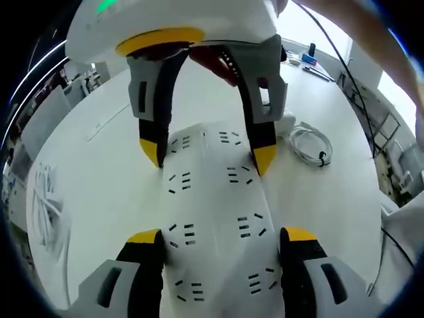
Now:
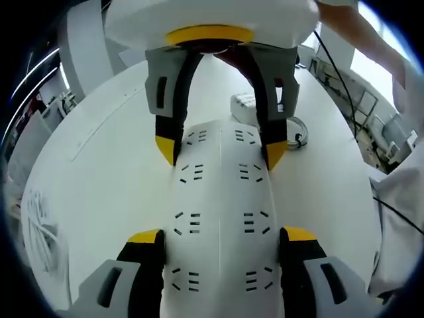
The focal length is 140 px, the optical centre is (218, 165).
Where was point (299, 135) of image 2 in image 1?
[323, 153]
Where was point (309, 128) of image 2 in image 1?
[333, 146]
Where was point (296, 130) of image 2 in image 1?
[321, 147]
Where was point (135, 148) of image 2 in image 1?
hidden
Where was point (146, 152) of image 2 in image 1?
hidden
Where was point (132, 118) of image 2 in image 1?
hidden
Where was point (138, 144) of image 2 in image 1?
hidden
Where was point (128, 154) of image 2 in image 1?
hidden
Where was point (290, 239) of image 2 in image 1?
on the gripper
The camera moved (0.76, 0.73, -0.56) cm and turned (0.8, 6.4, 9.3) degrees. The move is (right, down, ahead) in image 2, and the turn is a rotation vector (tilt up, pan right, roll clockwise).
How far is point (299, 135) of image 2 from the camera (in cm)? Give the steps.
Same point in image 1: (323, 153)
Lens distortion: too large to triangulate
Depth by eye ~ 18.0 cm
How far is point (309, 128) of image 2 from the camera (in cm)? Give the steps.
Same point in image 1: (333, 146)
Lens distortion: too large to triangulate
Depth by eye ~ 20.4 cm
